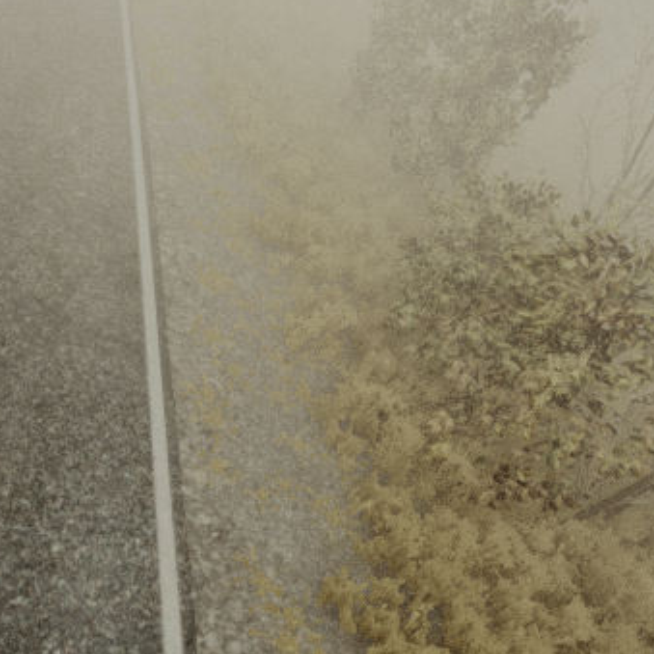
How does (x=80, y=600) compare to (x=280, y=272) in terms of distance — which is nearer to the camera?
(x=80, y=600)

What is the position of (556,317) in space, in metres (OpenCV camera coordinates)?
(2.51, -0.06, 7.34)

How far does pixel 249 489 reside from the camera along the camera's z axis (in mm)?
6662

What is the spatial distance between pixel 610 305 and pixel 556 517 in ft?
9.31

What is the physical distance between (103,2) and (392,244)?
9596 millimetres

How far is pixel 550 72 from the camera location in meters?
11.9

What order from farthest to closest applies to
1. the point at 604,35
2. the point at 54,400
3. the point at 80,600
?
the point at 604,35, the point at 54,400, the point at 80,600

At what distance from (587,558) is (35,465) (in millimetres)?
6702

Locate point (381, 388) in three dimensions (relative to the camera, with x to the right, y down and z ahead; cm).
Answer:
(64, 81, 785)

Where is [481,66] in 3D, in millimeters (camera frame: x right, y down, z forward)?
(2722, -4693, 12376)

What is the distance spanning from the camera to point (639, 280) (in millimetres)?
7881

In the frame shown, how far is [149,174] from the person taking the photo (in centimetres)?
1043

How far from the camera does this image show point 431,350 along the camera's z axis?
918 cm

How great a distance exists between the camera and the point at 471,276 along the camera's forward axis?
343 inches

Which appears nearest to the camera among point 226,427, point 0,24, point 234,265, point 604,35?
point 226,427

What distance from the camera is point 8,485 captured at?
5177 millimetres

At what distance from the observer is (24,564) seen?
4.74 m

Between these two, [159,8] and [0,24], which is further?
[159,8]

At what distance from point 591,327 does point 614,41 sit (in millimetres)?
26095

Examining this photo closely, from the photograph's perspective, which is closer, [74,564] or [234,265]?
[74,564]

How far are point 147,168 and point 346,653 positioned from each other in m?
8.18

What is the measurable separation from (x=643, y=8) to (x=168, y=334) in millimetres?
28760

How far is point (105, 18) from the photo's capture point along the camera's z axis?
1426 cm
